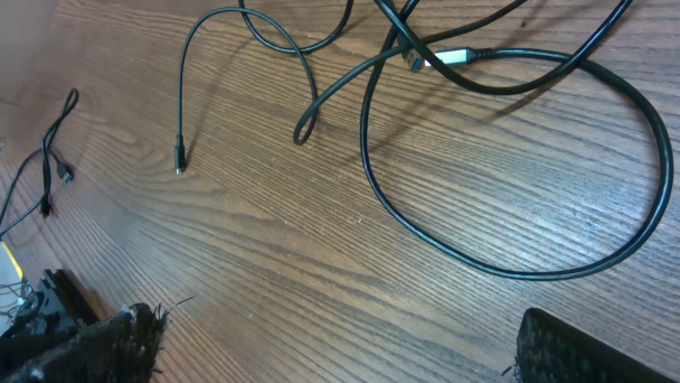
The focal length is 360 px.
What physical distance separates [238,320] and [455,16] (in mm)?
293

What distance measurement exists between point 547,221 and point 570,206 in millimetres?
14

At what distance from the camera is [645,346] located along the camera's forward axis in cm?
17.1

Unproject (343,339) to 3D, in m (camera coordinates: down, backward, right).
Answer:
(0.104, -0.254, 0.003)

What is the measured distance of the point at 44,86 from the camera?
65.9 centimetres

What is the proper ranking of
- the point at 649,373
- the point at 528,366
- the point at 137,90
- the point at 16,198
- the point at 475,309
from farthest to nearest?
the point at 16,198 → the point at 137,90 → the point at 475,309 → the point at 528,366 → the point at 649,373

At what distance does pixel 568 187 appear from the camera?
7.87 inches

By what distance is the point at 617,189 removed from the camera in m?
0.188

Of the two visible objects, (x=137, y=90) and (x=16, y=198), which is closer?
(x=137, y=90)

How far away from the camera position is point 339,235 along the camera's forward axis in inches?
10.71

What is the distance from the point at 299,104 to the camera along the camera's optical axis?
1.046 feet

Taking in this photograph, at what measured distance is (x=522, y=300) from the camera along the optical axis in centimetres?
20.1

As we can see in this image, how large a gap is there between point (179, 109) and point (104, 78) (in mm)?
234

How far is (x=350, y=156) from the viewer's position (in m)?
0.280

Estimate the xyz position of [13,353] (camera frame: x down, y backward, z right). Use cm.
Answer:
(14.5, -32.7, -29.3)

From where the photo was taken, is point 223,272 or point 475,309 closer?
point 475,309

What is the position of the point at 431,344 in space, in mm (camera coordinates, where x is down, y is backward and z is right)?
(94, -223, 56)

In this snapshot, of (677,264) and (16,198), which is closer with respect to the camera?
(677,264)

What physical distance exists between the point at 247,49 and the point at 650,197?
0.348 m

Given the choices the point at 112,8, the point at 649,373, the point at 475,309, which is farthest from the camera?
the point at 112,8

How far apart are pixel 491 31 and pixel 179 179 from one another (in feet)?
1.068

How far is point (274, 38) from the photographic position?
35.3 cm

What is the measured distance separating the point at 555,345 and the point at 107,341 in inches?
3.71
